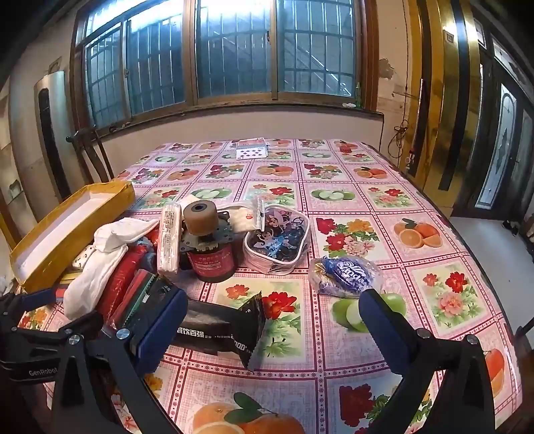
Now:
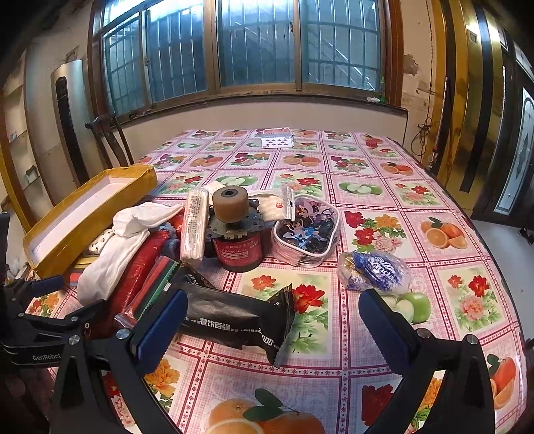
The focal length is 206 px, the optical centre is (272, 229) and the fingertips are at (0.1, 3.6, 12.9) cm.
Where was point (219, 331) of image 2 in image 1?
[196, 338]
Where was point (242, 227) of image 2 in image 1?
[214, 239]
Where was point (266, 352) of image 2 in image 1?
[240, 357]
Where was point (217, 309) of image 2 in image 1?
[192, 318]
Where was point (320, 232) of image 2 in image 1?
[290, 241]
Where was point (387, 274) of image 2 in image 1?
[357, 277]
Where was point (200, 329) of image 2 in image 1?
[179, 337]
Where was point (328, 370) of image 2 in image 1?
[304, 372]
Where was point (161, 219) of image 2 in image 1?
[138, 234]
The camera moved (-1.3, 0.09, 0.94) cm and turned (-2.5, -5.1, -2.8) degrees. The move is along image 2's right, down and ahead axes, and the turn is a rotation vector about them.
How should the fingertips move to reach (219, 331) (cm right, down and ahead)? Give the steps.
Same point in image 1: (196, 338)
Lens distortion: too large to triangulate
Estimated depth ~ 14.1 cm
Right of the camera ~ -4.0 cm
Down from the camera ~ 7.8 cm
From the fingertips = (right, down, depth) - fingertips = (-4.0, 7.8, 14.1) - (0.1, 3.6, 12.9) = (-4.1, 4.2, 1.2) cm
Between the fingers? no
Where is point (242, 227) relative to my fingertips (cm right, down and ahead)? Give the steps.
Same point in image 1: (214, 239)
Lens distortion: too large to triangulate
Estimated depth ~ 20.3 cm
Right of the camera = (x - centre x) * depth / focal length = (242 - 272) * 20.3 / 206 = -3.0 cm
Down from the camera = (y - centre y) * depth / focal length = (227 - 229) * 20.3 / 206 = -0.2 cm
From the fingertips = (right, down, depth) - fingertips = (-3.0, -0.2, 20.3) - (0.1, 3.6, 12.9) = (-3.1, -3.8, 7.4) cm
Between the fingers? no
